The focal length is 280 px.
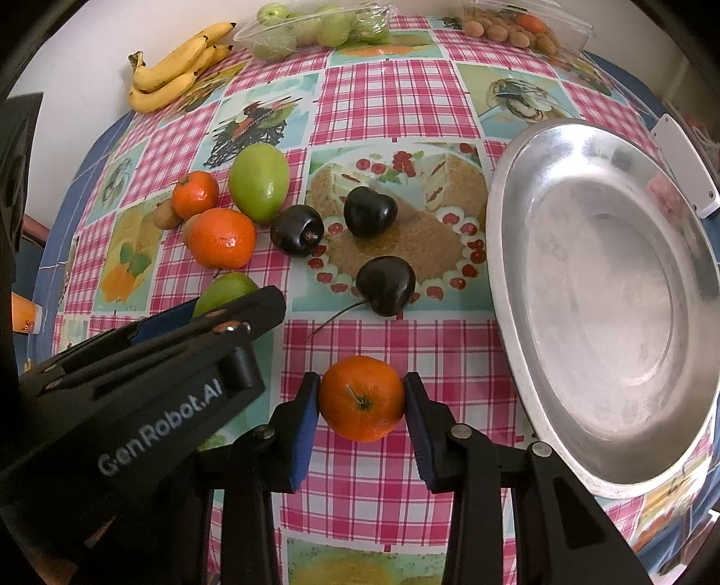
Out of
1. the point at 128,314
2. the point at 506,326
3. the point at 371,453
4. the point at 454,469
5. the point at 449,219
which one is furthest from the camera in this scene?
the point at 128,314

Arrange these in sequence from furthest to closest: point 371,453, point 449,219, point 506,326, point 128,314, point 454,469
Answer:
point 128,314 > point 449,219 > point 371,453 > point 506,326 > point 454,469

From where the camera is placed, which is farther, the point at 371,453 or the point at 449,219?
the point at 449,219

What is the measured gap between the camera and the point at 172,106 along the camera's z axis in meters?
0.253

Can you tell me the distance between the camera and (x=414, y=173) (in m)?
0.152

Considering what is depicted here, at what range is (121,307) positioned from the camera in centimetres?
17.8

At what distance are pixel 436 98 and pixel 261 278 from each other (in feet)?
0.620

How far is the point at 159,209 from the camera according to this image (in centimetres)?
16.1

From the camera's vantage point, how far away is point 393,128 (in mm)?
164

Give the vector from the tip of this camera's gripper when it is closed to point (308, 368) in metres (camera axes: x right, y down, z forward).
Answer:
(-0.027, -0.006, 0.009)

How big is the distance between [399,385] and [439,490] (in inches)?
1.97

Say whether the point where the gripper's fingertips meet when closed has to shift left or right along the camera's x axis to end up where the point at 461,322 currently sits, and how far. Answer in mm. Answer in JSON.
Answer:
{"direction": "right", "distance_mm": 50}

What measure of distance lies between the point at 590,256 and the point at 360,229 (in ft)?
0.462

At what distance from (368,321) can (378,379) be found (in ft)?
0.127

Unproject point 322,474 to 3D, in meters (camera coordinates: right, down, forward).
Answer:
(-0.018, 0.085, 0.123)

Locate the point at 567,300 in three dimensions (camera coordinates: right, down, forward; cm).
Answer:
(11.5, -0.5, 12.0)

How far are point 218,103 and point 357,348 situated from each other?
30.8cm

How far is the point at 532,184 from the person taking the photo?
4.98 inches

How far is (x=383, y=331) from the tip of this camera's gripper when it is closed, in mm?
28

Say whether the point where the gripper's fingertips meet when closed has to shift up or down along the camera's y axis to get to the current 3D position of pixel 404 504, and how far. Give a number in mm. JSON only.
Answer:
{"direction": "down", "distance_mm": 62}

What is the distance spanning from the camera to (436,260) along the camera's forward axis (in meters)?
0.139

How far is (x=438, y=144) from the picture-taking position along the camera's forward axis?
154mm

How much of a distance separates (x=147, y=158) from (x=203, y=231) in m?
0.243

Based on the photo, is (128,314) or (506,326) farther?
(128,314)

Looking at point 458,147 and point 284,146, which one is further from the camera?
point 284,146

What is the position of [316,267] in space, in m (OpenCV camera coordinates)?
(-0.023, -0.023, 0.150)

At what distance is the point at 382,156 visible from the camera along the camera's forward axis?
0.521ft
